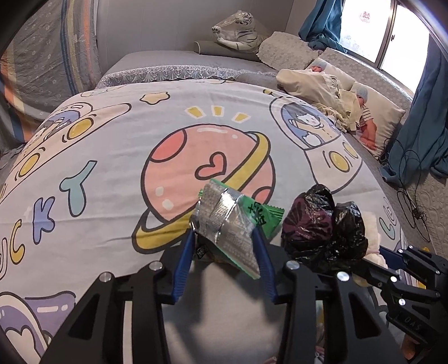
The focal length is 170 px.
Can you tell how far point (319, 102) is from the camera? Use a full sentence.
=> In camera coordinates, point (319, 102) has a depth of 75.6 cm.
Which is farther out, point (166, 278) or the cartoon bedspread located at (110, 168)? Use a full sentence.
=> Of the two, point (166, 278) and the cartoon bedspread located at (110, 168), the farther is the cartoon bedspread located at (110, 168).
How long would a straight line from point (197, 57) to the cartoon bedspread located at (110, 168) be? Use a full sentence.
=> Point (197, 57) and the cartoon bedspread located at (110, 168) sit about 152.5 cm from each other.
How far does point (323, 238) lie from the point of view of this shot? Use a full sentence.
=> Seen from the camera, point (323, 238) lies at a depth of 11.0 cm.
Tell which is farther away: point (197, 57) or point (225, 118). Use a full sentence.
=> Looking at point (197, 57) and point (225, 118), the one further back is point (197, 57).
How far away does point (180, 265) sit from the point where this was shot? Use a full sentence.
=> From where the picture was taken, point (180, 265) is about 8.0 cm away.
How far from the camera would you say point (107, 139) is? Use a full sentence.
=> Point (107, 139) is at a depth of 18.5 cm.
